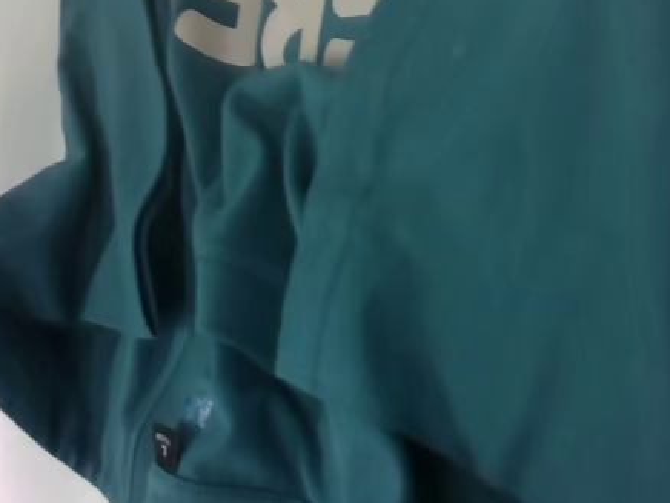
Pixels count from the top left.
Out of the spot at pixel [424, 197] and the spot at pixel [171, 282], the one further from the camera is the spot at pixel [171, 282].
Out of the spot at pixel [17, 308] and the spot at pixel [615, 306], the one further from the camera is the spot at pixel [17, 308].
Out of the spot at pixel [590, 439] and the spot at pixel [443, 271], the one further from the camera is the spot at pixel [443, 271].
From the lens, the spot at pixel [437, 311] is about 0.243 metres away.
The distance from the spot at pixel [424, 197] to the spot at pixel [615, 306] is 0.064 metres.
